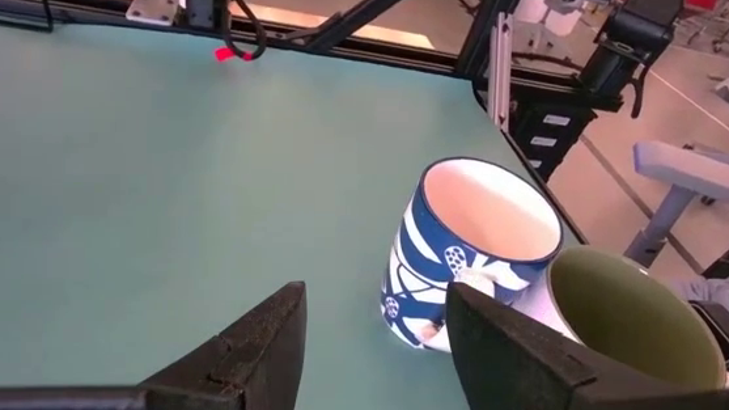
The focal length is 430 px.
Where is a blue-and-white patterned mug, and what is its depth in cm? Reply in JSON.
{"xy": [446, 253], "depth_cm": 21.6}
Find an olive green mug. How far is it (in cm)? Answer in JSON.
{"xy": [594, 298], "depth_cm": 26.2}
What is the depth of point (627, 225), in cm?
206.4
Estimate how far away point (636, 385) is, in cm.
5.8
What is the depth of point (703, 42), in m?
4.333
